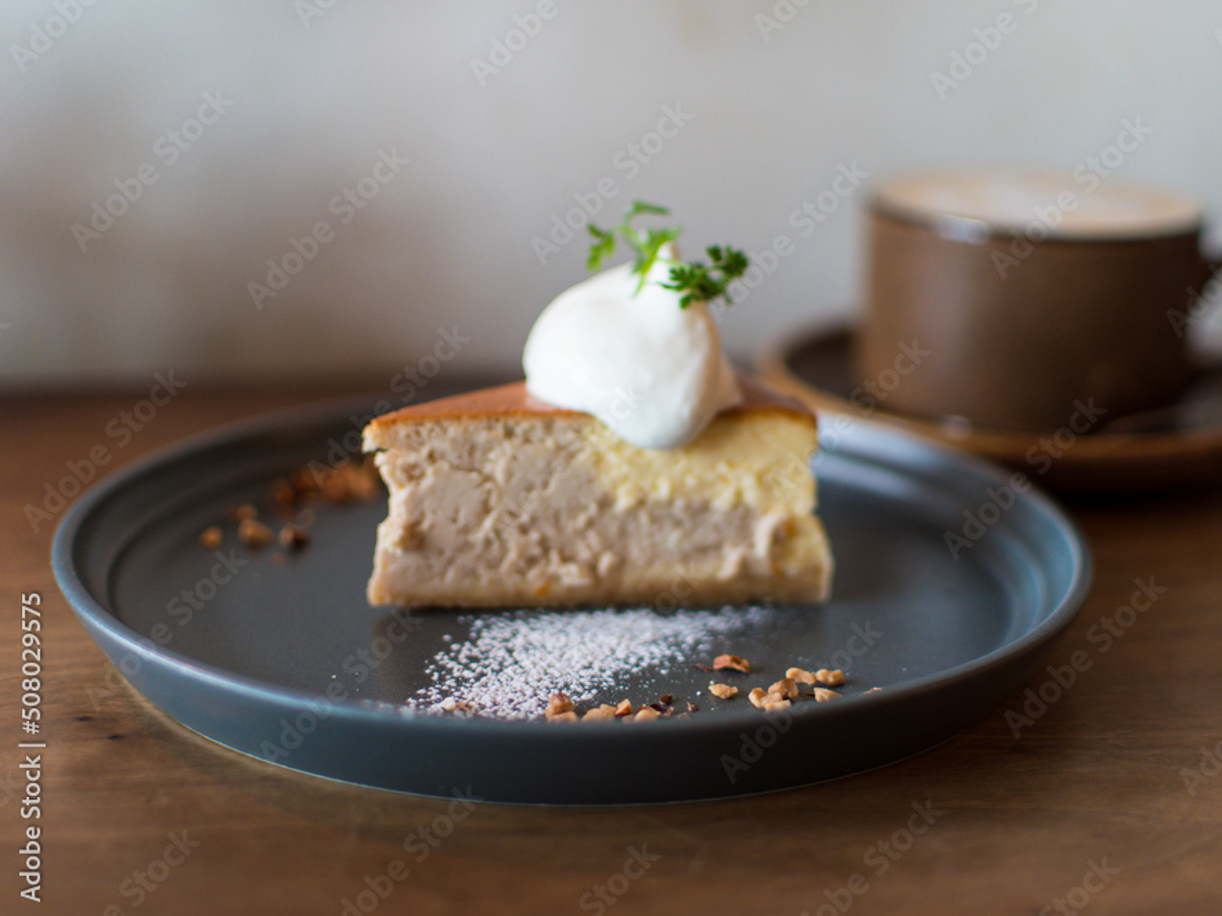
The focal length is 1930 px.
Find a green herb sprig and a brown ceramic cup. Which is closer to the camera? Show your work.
Green herb sprig: pixel (678, 270), depth ≈ 42.7 cm
Brown ceramic cup: pixel (1046, 295), depth ≈ 47.2 cm
Depths: 42.7 < 47.2
Closer: green herb sprig
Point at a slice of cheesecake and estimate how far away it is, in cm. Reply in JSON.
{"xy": [597, 505], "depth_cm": 43.4}
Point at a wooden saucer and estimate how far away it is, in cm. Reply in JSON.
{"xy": [1071, 455], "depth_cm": 46.7}
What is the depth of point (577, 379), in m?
0.424
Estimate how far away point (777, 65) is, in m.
0.551
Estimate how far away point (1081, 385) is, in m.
0.480
